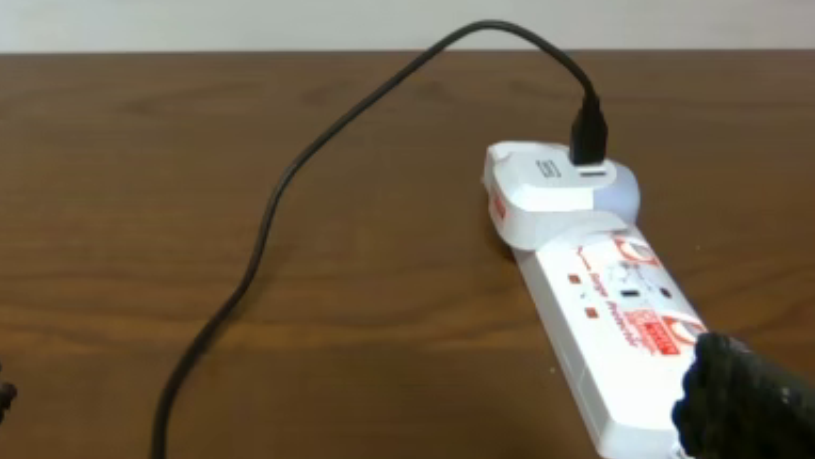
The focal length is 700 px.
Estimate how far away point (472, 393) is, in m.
0.294
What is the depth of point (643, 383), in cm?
27.4
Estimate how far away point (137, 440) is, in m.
0.277
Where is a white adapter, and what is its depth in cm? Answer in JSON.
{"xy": [621, 321], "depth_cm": 30.1}
